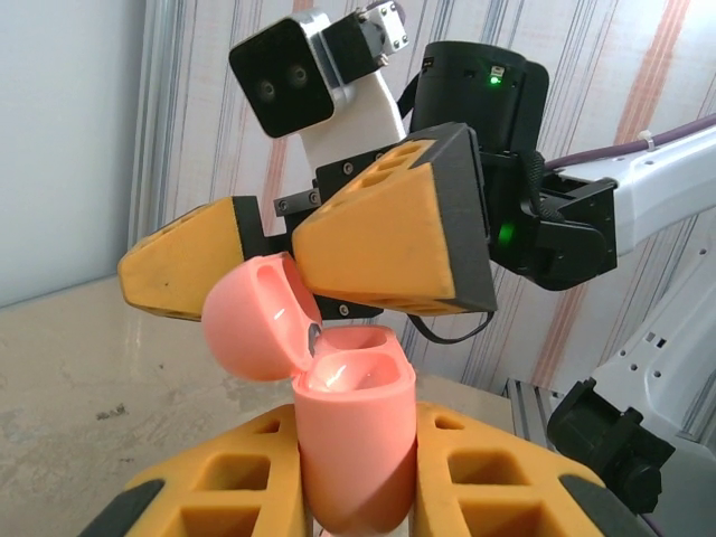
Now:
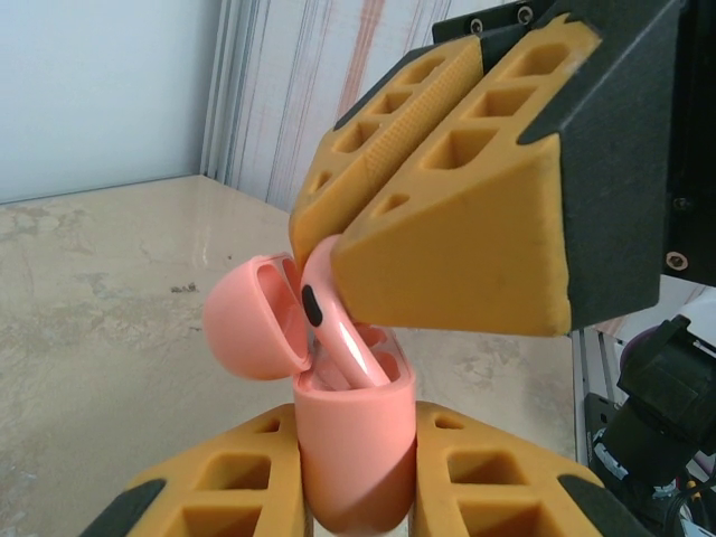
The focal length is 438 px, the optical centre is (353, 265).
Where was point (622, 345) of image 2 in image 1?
[557, 397]
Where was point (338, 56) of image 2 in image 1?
[258, 150]
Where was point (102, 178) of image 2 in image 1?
[15, 290]
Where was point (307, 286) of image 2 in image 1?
moved
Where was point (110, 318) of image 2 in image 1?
[24, 466]
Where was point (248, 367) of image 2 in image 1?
on the gripper
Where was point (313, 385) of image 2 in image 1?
moved
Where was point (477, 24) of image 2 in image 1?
moved
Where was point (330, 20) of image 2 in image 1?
[247, 118]
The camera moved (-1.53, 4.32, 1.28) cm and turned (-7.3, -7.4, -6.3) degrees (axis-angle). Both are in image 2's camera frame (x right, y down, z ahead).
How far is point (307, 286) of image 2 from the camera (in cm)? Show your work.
Same point in image 1: it moved, so can't triangulate
Depth by eye ≈ 7.9 cm
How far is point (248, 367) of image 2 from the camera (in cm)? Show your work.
Same point in image 1: it moves with the camera, so can't triangulate
Depth by eye ≈ 7.5 cm
